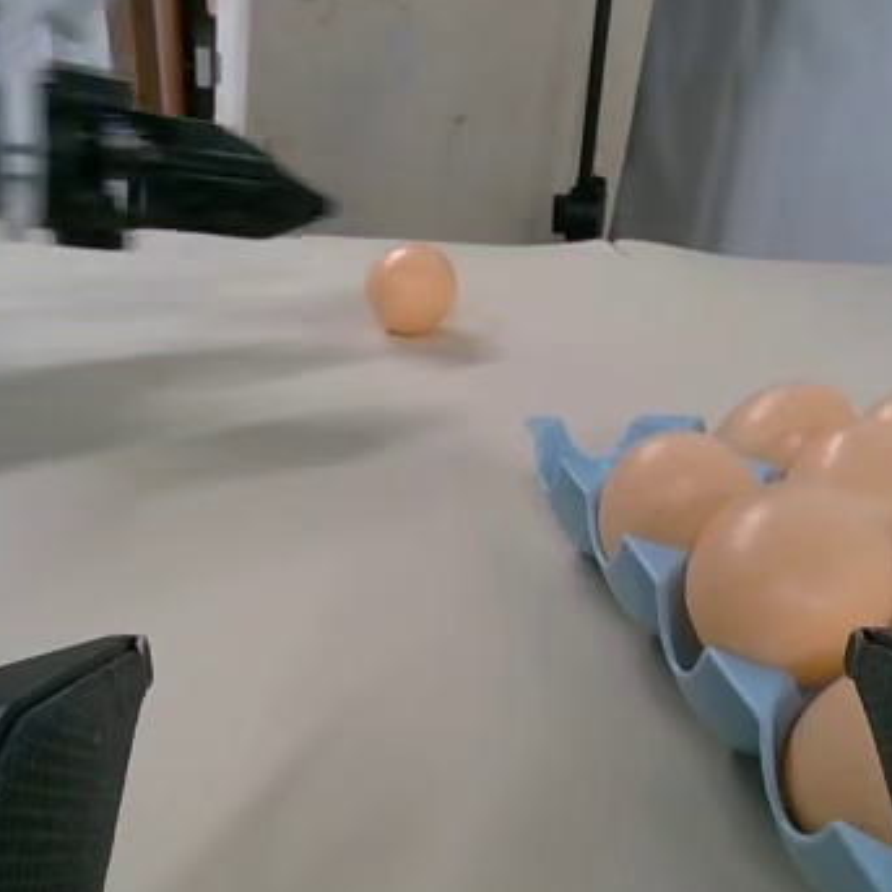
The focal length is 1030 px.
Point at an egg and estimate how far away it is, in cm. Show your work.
Location: (794, 568)
Edge pixels: (701, 537), (888, 615)
Size in the image = √((888 − 701)² + (615 − 537)²) = 203 px
Actual size ≈ 4.0 cm
Depth = focal length × actual size ÷ size in the image = 1030 × 4.0 ÷ 203 = 20.3 cm
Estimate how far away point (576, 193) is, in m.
1.110
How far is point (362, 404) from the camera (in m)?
0.394
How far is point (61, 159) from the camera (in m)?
0.333
